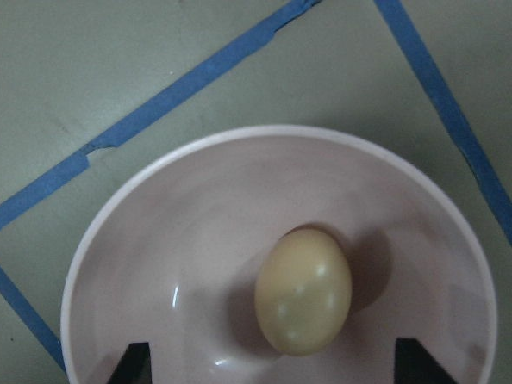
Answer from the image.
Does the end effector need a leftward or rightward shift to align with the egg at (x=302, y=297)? right
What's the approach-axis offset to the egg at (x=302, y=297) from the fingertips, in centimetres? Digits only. 1.2
